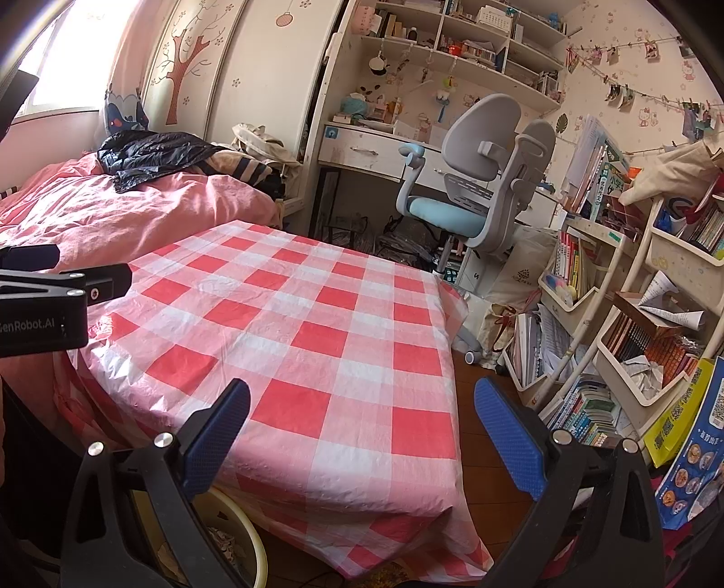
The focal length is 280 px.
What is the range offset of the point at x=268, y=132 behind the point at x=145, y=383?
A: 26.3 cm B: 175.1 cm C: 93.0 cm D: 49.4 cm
C
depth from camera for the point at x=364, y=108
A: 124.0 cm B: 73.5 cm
A
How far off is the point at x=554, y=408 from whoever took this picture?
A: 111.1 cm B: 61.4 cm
B
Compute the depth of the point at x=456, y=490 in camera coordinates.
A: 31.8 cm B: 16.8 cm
B
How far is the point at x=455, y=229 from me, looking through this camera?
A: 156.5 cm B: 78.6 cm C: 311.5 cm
B
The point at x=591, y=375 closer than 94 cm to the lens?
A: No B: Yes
B
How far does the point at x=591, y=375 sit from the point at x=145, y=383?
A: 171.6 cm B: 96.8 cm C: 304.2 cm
B
